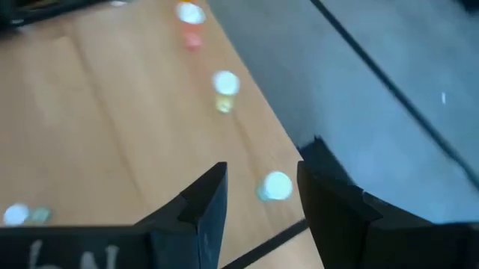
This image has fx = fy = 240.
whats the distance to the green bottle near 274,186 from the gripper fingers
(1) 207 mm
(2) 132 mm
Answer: (2) 132 mm
